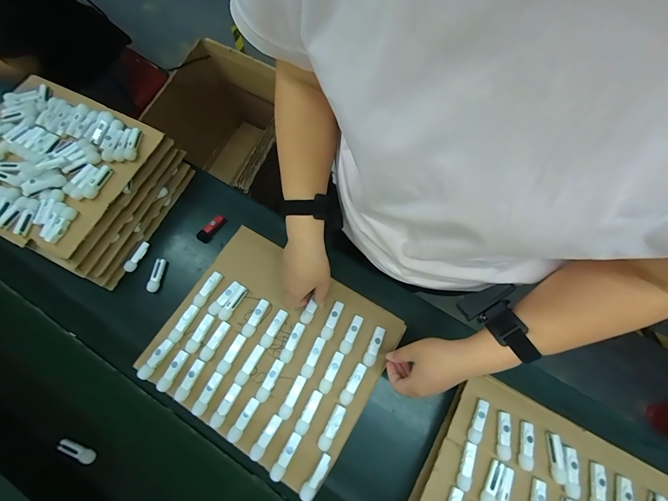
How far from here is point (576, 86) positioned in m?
0.150

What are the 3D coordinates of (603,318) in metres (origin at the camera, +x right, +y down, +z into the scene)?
(0.270, 0.069, 0.310)

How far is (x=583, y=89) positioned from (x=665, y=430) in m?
1.604

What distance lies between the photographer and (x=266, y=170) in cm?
89.5

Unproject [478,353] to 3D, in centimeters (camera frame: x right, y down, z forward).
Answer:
(17.2, 12.3, 36.6)

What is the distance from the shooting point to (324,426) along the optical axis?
46.7 cm

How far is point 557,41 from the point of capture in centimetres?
14.8

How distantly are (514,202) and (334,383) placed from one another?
1.267 ft

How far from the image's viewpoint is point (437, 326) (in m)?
0.560

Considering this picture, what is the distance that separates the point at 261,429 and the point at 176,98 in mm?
875

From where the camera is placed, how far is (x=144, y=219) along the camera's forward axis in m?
0.617

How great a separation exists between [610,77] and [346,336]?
1.440 feet

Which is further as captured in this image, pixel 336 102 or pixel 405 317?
pixel 405 317

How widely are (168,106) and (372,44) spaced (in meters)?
0.864

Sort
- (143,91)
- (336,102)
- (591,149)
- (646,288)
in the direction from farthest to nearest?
(143,91) > (646,288) > (336,102) > (591,149)

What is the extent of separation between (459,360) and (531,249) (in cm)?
20.0

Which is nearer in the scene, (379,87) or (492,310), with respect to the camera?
(379,87)

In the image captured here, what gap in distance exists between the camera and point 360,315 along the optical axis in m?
0.516

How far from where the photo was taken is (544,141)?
17.2 cm

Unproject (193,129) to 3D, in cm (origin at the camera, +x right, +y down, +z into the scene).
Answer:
(-43.5, -37.4, 95.5)

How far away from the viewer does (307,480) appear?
1.470 ft

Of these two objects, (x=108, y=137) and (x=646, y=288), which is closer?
(x=646, y=288)

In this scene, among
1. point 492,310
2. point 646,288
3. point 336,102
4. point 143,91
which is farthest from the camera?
point 143,91
